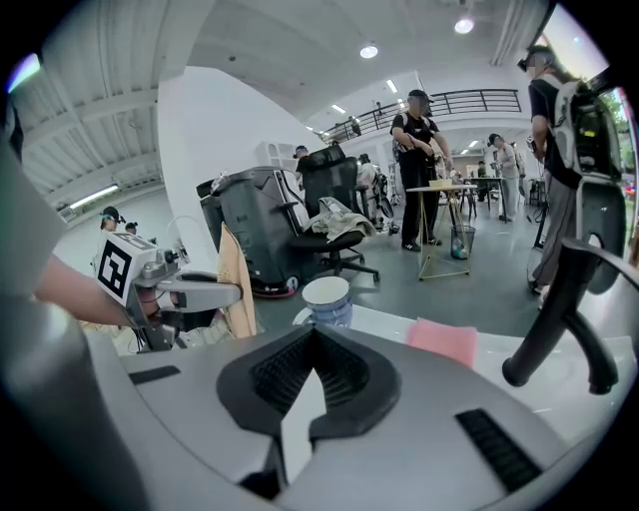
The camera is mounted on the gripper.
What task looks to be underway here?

It looks like people are working with hand-held grippers around tables in a large room.

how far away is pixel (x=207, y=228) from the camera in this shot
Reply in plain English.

It's about 114.2 centimeters away.

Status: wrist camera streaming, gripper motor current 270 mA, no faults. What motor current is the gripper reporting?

The gripper motor current is reported as 270 mA.

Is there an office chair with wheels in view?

Yes, a black one.

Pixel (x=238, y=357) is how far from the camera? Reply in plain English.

Depth: 6.1 centimeters.

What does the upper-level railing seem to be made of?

Dark metal, by the look of it.

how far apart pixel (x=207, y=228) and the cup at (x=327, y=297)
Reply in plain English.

Somewhere around 138.2 centimeters.

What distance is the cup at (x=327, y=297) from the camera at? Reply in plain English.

Its depth is about 21.5 centimeters.

